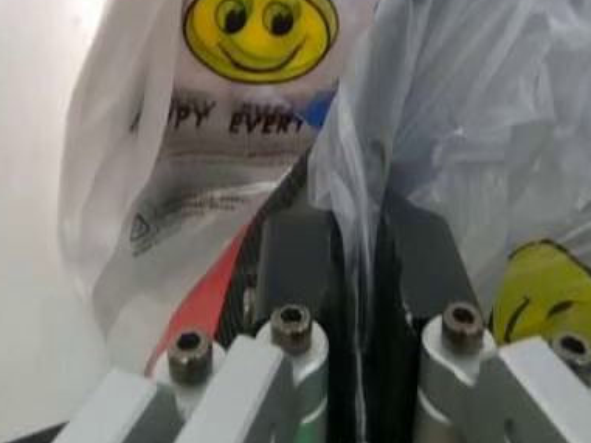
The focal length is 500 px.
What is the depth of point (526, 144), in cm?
17.1
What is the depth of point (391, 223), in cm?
11.8
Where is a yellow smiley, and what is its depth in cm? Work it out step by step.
Pixel: (262, 25)
Edge pixels: (185, 24), (337, 24)
Size in the image = 337 - 185 = 152 px
Real size ≈ 11.2 cm
Distance = focal length × real size / size in the image = 500 × 11.2 / 152 = 36.8 cm
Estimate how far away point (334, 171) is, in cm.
12.4
